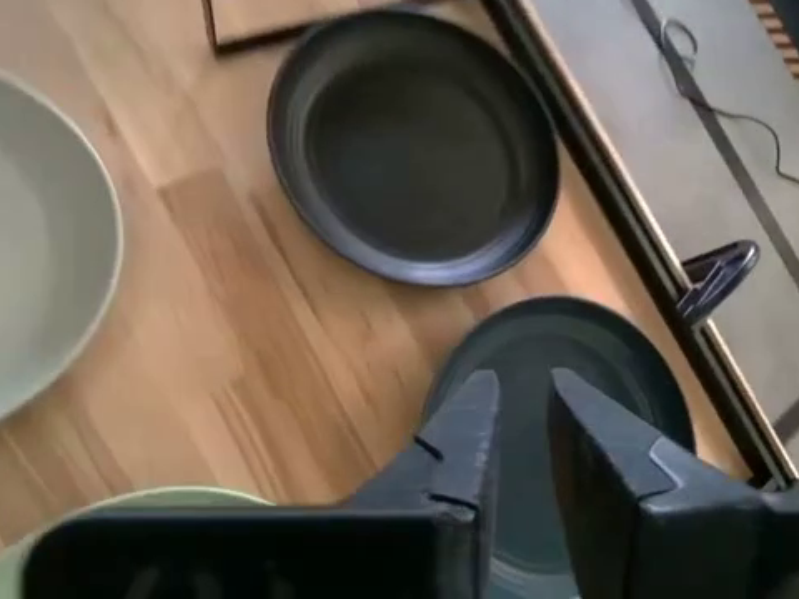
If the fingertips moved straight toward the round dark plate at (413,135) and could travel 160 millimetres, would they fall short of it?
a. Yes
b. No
a
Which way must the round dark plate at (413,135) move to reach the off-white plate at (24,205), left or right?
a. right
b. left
b
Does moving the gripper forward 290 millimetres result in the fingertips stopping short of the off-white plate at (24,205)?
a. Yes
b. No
b
